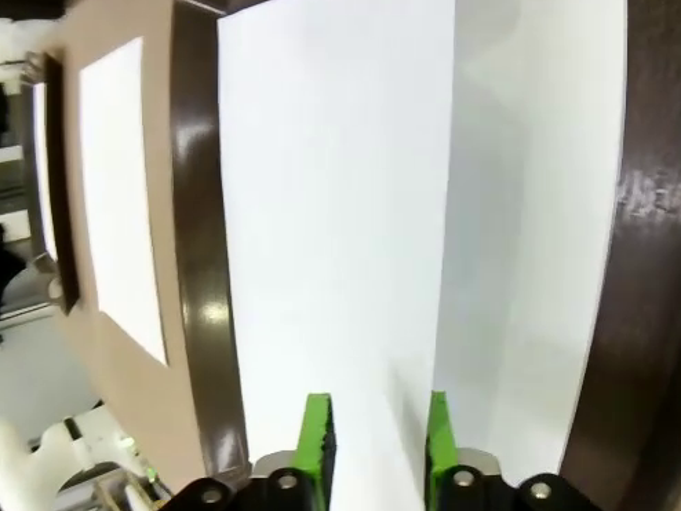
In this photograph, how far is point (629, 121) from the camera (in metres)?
0.12

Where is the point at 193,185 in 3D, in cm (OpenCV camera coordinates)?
(-8.7, -4.2, 28.5)

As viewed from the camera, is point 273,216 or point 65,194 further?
point 65,194

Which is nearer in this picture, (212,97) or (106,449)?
(212,97)

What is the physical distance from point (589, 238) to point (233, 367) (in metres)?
0.25

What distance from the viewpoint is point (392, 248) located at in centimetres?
19.1

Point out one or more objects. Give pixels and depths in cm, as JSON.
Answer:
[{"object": "top sheet", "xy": [328, 203], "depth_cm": 21.9}]

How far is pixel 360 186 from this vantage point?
0.20 m

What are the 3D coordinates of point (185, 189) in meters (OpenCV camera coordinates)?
(-0.092, -0.040, 0.285)

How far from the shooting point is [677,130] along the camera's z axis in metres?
0.11

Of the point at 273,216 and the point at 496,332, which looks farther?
the point at 273,216

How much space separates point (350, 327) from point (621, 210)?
0.431 ft

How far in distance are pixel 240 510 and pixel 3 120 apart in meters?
4.39

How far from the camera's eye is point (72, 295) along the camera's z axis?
669 millimetres

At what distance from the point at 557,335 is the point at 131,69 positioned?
392mm

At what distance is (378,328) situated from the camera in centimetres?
20.8

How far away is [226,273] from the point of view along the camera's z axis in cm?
30.4

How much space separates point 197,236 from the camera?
29.5 centimetres
